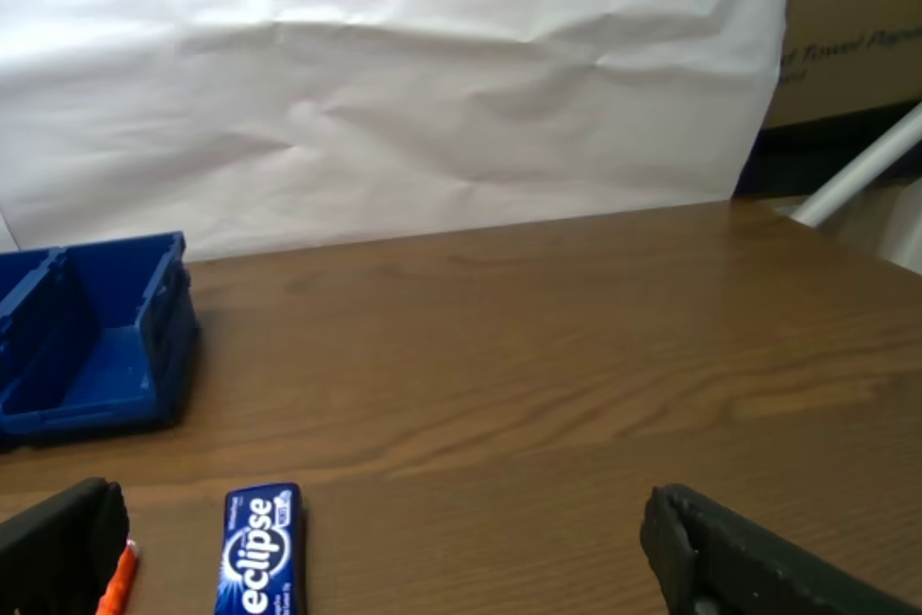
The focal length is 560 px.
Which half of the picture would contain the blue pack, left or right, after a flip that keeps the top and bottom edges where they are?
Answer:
right
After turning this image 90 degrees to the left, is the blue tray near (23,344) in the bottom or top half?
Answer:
bottom
